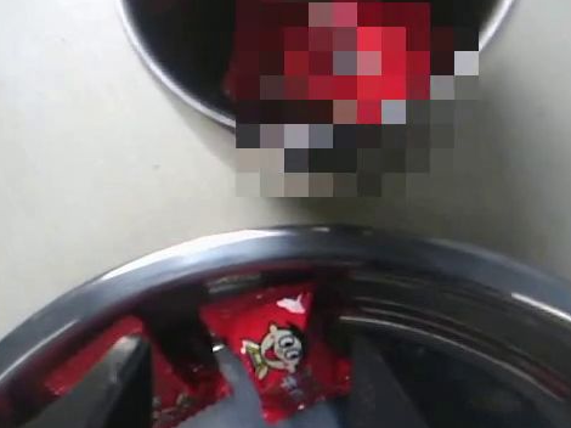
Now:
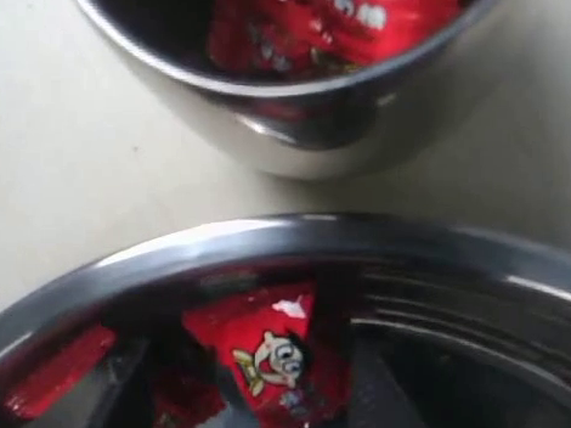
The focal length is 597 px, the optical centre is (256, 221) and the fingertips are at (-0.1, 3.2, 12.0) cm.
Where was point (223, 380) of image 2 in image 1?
[233, 366]
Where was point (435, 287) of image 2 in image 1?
[414, 290]
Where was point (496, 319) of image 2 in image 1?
[463, 317]
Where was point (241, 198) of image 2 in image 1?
[247, 212]
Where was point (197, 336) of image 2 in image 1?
[212, 327]
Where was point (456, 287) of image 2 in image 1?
[430, 289]
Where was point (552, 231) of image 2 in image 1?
[508, 244]
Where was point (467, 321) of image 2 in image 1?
[439, 319]
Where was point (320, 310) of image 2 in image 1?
[316, 307]
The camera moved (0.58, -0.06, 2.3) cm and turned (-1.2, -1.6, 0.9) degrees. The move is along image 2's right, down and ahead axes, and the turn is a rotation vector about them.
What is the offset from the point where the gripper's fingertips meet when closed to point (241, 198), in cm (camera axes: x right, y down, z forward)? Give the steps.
In image 1: (247, 212)
Lens distortion: small
With the camera's turn undone = (247, 212) rotated by (1.2, 1.6, -0.9) degrees = (263, 199)
Disparity in x = 263 − 241 = 22 px
Pixels from centre = 263 − 256 = 7 px
Depth = (focal length × move right − pixels from centre × move ahead) / disparity = (597 × 0.58 − 7 × 2.3) / 22 = (346.26 − 16.1) / 22 = 330.16 / 22 = 15.0 cm
Right of the camera = (x − centre x) × depth / focal length = (241 − 256) × 15.0 / 597 = -0.4 cm
Down from the camera = (y − centre y) × depth / focal length = (198 − 221) × 15.0 / 597 = -0.6 cm
Offset = (right, down, depth) − fingertips = (-0.4, -0.6, 15.0) − (-0.1, 3.2, 12.0) = (-0.3, -3.8, 3.0) cm
If I closed now, would that point be between the fingertips? no
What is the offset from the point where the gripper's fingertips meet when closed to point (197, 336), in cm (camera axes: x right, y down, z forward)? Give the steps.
In image 1: (212, 327)
Lens distortion: small
With the camera's turn undone = (212, 327) rotated by (1.2, 1.6, -0.9) degrees = (230, 315)
Disparity in x = 230 − 197 = 33 px
Pixels from centre = 230 − 256 = -26 px
Depth = (focal length × move right − pixels from centre × move ahead) / disparity = (597 × 0.58 − (-26) × 2.3) / 33 = (346.26 − (-59.8)) / 33 = 406.06 / 33 = 12.3 cm
Right of the camera = (x − centre x) × depth / focal length = (197 − 256) × 12.3 / 597 = -1.2 cm
Down from the camera = (y − centre y) × depth / focal length = (336 − 221) × 12.3 / 597 = 2.4 cm
Offset = (right, down, depth) − fingertips = (-1.2, 2.4, 12.3) − (-0.1, 3.2, 12.0) = (-1.1, -0.8, 0.3) cm
If I closed now, would that point be between the fingertips? maybe
